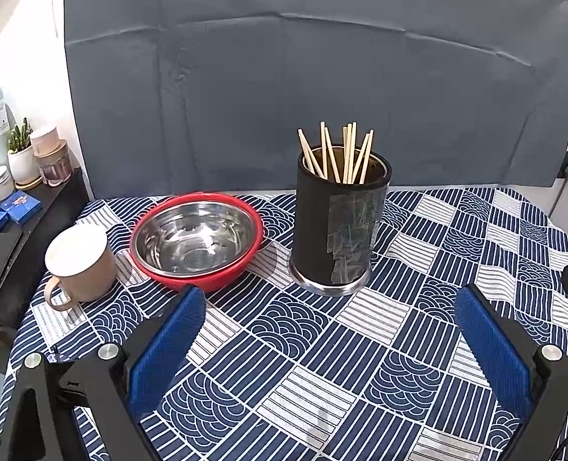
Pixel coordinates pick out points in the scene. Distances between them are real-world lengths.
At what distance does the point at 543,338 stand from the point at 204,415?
439 mm

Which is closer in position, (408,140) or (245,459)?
(245,459)

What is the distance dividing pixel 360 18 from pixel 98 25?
1.405 ft

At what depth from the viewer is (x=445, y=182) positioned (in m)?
0.607

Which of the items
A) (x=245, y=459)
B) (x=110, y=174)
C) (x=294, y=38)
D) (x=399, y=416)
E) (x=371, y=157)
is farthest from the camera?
(x=110, y=174)

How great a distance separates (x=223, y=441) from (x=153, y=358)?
232 millimetres

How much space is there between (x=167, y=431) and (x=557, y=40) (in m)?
0.951

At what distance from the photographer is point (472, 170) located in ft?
1.939

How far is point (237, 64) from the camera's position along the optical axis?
42.4cm

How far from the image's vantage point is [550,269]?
40.6 cm

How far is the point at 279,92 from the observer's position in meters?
0.461

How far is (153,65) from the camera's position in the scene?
410 mm

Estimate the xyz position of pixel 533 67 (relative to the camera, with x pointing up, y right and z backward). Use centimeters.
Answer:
(34.3, 52.5, -43.0)

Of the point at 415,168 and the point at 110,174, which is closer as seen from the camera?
the point at 110,174

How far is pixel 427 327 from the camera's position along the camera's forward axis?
346mm

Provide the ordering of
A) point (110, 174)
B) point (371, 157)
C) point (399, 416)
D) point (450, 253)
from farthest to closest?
point (110, 174) > point (450, 253) > point (371, 157) > point (399, 416)

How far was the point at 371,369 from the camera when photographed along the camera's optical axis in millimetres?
308

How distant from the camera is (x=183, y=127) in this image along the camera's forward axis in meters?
0.482

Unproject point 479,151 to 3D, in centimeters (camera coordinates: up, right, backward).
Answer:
(16.8, 42.4, -56.1)

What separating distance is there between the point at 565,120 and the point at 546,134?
0.087 metres

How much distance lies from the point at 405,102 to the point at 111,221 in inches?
22.29

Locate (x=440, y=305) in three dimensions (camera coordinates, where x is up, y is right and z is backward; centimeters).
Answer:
(-10.7, 20.8, -37.3)

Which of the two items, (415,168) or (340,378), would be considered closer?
(340,378)
